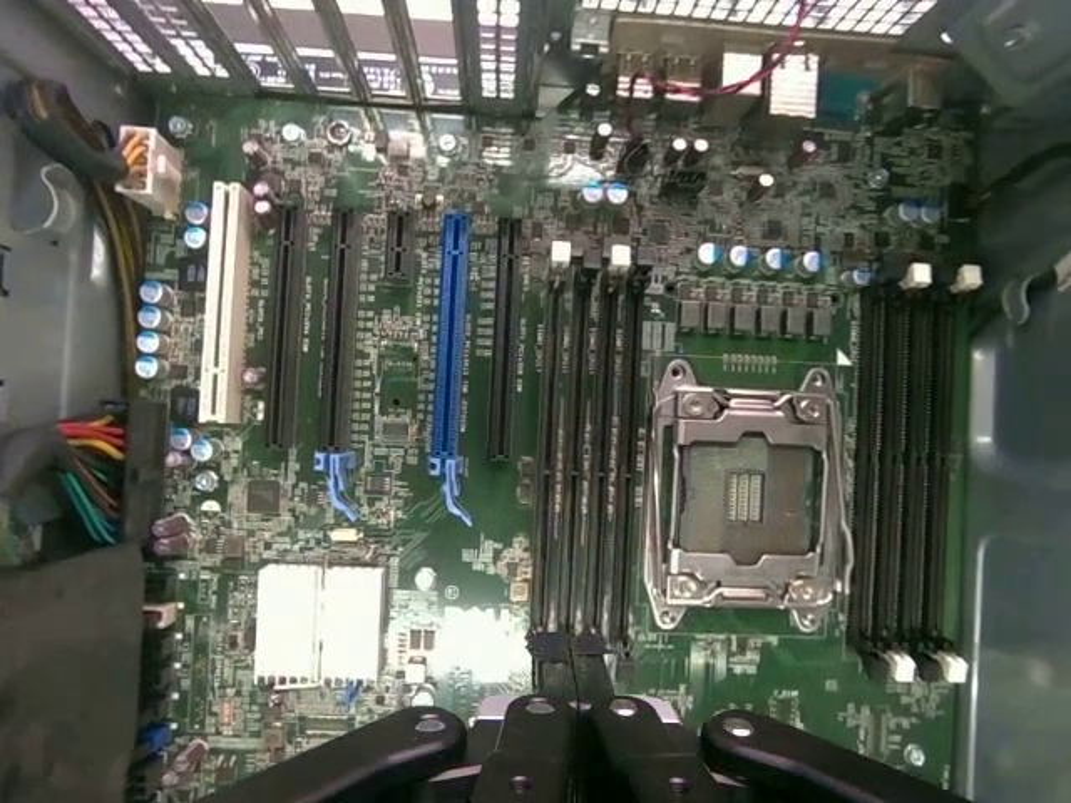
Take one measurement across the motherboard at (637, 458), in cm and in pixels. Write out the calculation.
Real size: about 30.1 cm
Edges: (173, 448), (959, 466)
Size in pixels = sqrt((959 - 173)^2 + (466 - 448)^2) = 786 px
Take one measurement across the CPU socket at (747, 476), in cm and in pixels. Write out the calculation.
Real size: about 8.2 cm
Edges: (745, 606), (750, 390)
Size in pixels = sqrt((750 - 745)^2 + (606 - 390)^2) = 216 px
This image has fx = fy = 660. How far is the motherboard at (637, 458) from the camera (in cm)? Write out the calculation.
Distance = focal length * real size / size in pixels = 660 * 30.1 / 786 = 25.3 cm
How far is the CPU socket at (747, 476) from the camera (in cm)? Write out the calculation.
Distance = focal length * real size / size in pixels = 660 * 8.2 / 216 = 25.1 cm
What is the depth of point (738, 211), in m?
0.26
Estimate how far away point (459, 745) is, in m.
0.09
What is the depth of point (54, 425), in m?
0.20
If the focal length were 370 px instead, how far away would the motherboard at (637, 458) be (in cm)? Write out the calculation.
Distance = focal length * real size / size in pixels = 370 * 30.1 / 786 = 14.2 cm
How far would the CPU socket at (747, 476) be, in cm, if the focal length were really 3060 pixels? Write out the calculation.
Distance = focal length * real size / size in pixels = 3060 * 8.2 / 216 = 116.2 cm
